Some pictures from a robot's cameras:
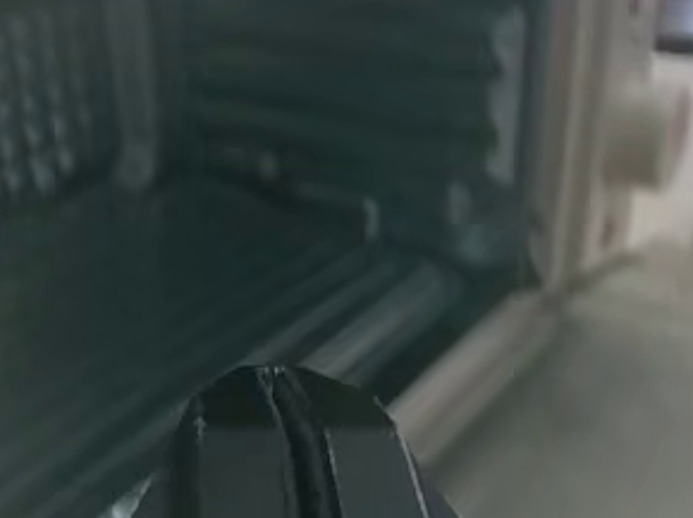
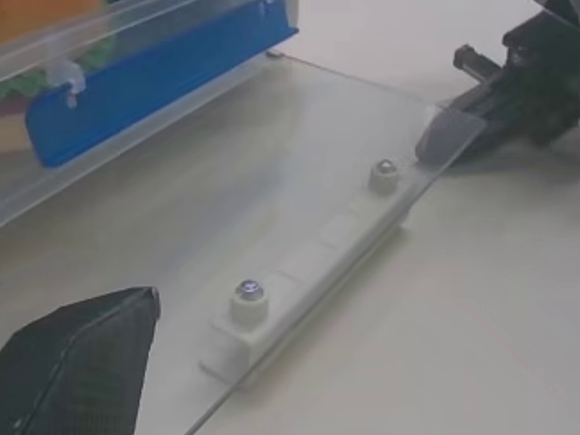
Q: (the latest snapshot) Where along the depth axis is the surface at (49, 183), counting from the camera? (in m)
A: 0.255
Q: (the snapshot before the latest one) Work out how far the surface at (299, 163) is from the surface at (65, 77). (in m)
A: 0.106
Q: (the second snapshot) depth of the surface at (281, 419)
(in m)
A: 0.223
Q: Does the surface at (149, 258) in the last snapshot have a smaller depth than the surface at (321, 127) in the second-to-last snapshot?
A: Yes
